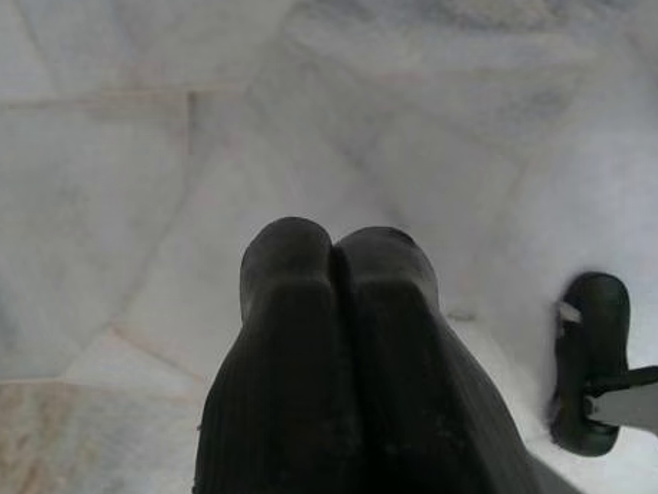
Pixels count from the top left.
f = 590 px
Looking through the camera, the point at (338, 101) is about 62.9 centimetres away.
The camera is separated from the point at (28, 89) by 62.3 centimetres.
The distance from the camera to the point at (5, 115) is 62.2 centimetres.
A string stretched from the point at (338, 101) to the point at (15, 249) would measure 39.1 centimetres.
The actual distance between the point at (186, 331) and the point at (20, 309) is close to 18.5 centimetres.
